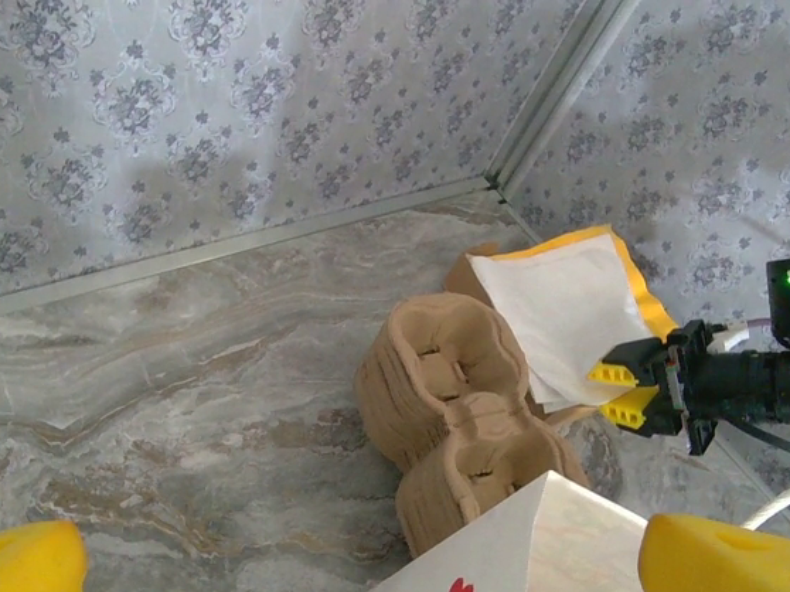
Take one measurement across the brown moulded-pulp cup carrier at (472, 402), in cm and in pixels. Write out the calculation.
Real size ≈ 13.3 cm
Edges: (374, 443), (526, 380)
Apparent size = √((526 - 374)² + (443 - 380)²) = 165 px
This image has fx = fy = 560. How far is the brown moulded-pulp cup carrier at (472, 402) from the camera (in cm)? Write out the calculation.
Depth = focal length · real size / apparent size = 560 · 13.3 / 165 = 45.1 cm
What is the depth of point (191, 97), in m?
0.46
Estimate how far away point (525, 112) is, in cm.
76.2
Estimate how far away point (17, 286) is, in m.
0.52
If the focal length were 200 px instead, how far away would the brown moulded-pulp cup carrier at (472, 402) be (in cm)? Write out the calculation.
Depth = focal length · real size / apparent size = 200 · 13.3 / 165 = 16.1 cm
